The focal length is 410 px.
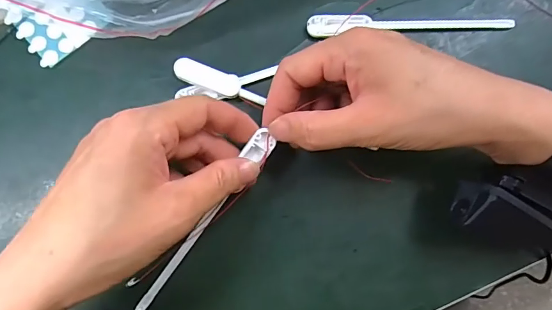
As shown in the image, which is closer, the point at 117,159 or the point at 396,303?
the point at 117,159

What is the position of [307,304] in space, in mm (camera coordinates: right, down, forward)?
(21, 101, 270)

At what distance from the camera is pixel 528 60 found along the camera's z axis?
0.288 m

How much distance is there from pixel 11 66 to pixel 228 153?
0.550 feet

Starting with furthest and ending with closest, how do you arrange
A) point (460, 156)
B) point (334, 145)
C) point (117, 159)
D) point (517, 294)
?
point (517, 294) > point (460, 156) > point (334, 145) > point (117, 159)

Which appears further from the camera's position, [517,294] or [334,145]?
[517,294]

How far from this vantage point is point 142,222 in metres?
0.187

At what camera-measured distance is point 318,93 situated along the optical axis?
266 mm

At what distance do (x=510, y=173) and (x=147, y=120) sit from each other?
0.658 ft

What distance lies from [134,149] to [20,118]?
0.484 ft

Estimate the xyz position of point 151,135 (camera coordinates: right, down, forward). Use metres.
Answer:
(-0.058, -0.009, 0.196)

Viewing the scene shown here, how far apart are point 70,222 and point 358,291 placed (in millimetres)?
181

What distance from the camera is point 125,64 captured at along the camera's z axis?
291 millimetres

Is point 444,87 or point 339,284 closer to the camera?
point 444,87

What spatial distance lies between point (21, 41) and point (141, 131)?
164mm

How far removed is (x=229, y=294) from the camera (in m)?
0.273

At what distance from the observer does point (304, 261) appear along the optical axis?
0.274 m

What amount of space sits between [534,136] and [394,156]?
9.1 cm

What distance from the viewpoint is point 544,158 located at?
20.7cm

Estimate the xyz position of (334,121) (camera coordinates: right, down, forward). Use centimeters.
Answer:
(3.2, -1.8, 21.9)

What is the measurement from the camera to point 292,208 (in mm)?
278

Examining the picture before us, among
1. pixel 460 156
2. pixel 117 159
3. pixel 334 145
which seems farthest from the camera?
pixel 460 156

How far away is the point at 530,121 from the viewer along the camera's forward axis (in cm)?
19.7
